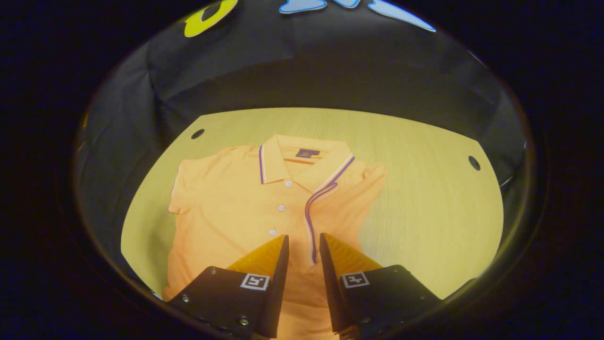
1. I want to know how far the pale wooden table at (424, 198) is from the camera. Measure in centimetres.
roughly 19.5 cm
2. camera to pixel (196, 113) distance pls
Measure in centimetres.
roughly 49.5 cm
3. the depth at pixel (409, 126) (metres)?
roughly 0.333 m
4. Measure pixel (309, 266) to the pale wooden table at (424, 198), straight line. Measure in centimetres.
roughly 22.0 cm
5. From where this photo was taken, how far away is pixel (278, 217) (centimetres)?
roughly 20.6 cm
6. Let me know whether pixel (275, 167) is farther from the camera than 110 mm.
yes
